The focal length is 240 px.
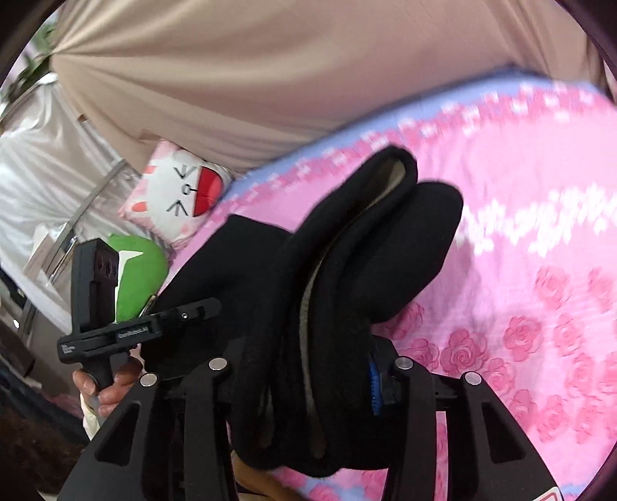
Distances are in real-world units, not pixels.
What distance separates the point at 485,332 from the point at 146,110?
38.72 inches

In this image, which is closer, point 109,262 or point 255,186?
point 109,262

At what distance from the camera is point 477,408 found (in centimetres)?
5.0

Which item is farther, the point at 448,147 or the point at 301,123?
the point at 301,123

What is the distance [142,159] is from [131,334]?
0.94 meters

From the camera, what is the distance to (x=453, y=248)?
0.20m

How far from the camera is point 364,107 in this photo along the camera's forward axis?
453mm

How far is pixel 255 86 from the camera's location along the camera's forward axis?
0.41 metres

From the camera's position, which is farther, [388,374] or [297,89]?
[297,89]

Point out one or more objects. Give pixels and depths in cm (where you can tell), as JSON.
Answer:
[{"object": "pants", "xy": [347, 270]}, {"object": "white cat-face cushion", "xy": [181, 193], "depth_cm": 73.8}, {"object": "beige curtain", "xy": [270, 77], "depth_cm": 38.5}, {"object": "green cushion", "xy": [135, 270], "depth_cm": 66.2}]

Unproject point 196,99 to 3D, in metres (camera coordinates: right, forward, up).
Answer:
(-0.311, 0.490, 0.439)

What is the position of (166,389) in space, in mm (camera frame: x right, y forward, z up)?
(-52, 65, -46)

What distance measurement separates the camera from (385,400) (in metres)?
0.07

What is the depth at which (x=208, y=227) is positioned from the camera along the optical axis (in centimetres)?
74.1

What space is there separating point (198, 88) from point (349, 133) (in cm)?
40.7

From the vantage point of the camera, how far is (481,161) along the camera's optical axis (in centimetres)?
23.3

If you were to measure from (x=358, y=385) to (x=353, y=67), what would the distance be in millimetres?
489

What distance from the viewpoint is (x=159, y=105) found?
0.52m
